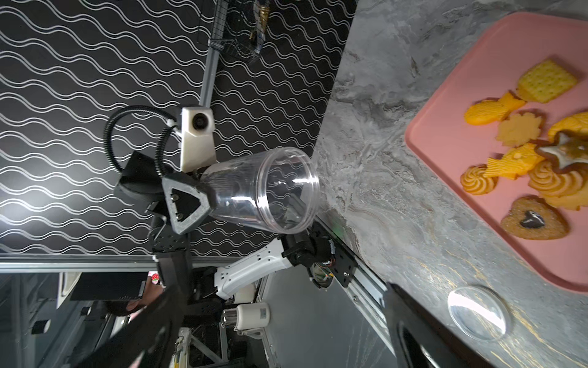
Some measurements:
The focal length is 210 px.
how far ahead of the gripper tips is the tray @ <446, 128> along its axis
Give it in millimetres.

301 millimetres.

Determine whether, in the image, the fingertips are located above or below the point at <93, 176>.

Below.

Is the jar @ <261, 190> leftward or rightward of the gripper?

Left.

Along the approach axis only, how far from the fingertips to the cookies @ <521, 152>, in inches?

7.5 inches.

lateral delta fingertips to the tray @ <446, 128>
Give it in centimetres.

28.1 centimetres to the right.

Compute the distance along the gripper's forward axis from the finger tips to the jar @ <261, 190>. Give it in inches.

2.8 inches.

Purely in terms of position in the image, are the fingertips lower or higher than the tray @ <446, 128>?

Lower.

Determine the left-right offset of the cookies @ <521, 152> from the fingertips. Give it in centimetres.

30.1 centimetres to the right.

